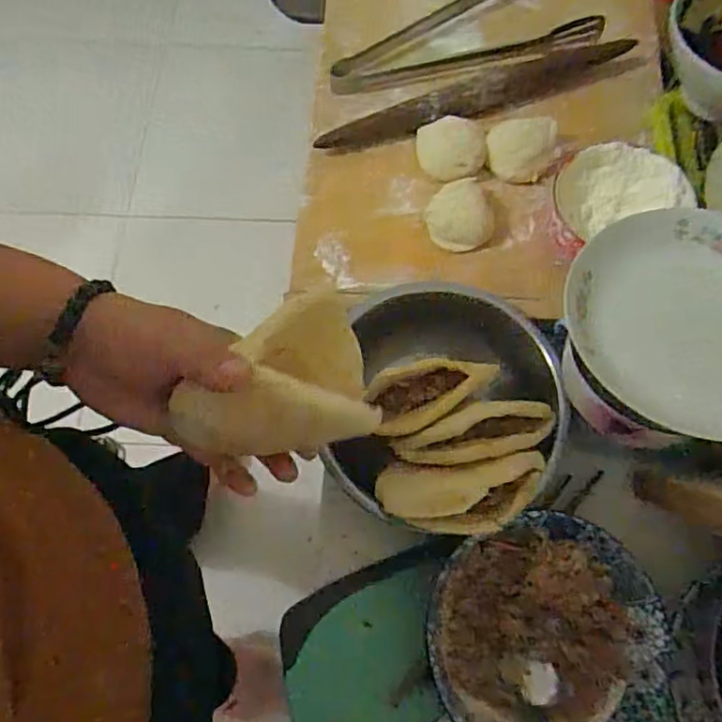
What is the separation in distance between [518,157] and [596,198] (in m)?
0.084

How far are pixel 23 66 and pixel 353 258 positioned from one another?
0.304m

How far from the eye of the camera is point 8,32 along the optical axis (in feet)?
1.478

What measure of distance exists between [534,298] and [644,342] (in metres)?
0.098

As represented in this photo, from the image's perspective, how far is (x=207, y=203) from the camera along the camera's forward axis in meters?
0.626

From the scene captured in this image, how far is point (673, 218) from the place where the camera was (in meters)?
0.480

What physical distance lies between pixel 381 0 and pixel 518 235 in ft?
1.272

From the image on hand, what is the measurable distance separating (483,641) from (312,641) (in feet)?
0.434

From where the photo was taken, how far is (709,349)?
1.615 feet

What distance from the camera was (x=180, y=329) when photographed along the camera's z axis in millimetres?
343

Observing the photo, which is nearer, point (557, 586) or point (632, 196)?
point (557, 586)

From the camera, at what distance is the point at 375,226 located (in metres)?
0.579

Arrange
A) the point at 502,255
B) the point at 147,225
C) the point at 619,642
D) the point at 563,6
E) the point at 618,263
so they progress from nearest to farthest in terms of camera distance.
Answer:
the point at 619,642 < the point at 618,263 < the point at 502,255 < the point at 147,225 < the point at 563,6

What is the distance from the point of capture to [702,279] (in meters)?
0.485

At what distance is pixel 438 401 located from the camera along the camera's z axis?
0.457 m

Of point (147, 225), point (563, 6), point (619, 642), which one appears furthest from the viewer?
point (563, 6)

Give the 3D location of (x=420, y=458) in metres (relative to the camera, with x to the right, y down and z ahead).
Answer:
(0.044, 0.073, 0.452)

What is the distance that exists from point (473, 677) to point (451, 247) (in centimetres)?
35.8

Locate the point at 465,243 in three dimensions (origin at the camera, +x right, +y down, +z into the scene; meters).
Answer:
(0.097, -0.109, 0.567)

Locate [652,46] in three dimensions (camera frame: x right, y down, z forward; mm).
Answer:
(319, -345, 668)

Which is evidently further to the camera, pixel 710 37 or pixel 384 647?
pixel 710 37

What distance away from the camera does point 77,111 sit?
51.7cm
